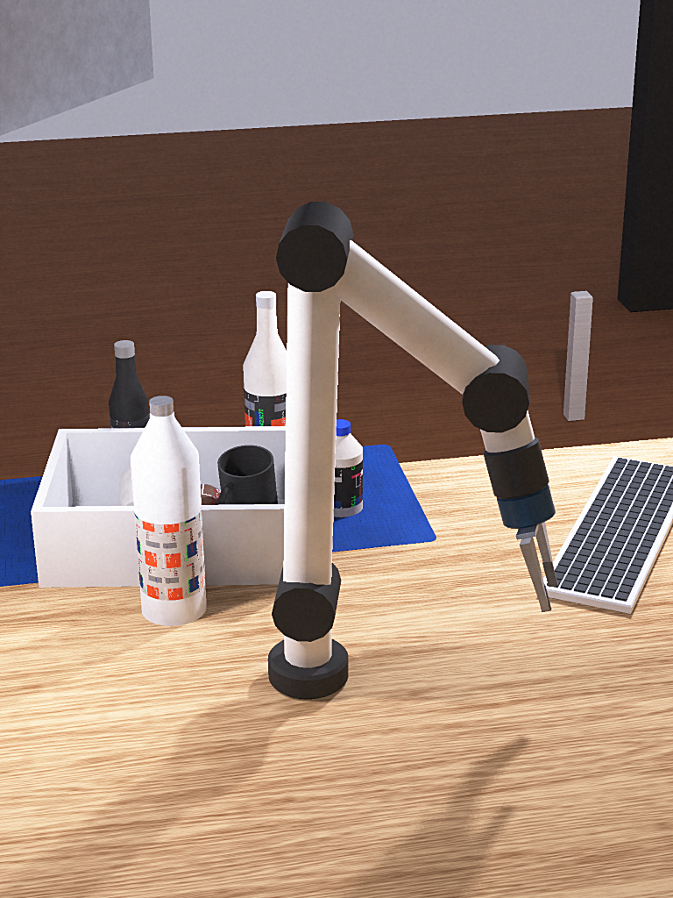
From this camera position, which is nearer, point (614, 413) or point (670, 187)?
point (614, 413)

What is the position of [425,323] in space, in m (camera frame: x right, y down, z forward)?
(0.100, -0.142, 1.775)

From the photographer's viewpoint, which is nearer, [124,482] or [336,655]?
[336,655]

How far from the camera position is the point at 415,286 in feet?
16.289

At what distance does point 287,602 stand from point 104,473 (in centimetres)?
59.5

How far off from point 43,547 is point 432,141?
4596mm

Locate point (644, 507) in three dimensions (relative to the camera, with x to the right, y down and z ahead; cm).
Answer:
(46.2, 8.7, 236.3)

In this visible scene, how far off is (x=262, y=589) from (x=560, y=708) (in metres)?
0.471

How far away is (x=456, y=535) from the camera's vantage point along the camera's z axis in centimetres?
232.0

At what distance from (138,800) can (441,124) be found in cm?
529.1

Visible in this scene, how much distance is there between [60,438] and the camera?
7.704ft

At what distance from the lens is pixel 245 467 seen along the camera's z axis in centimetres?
229.8

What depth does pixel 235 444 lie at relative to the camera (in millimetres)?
2376

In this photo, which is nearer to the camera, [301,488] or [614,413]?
[301,488]

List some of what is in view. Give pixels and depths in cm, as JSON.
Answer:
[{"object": "bottle", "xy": [168, 520], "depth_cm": 203.5}]

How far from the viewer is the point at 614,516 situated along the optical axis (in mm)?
2334

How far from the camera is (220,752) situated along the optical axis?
1.859m

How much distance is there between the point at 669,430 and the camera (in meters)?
4.019
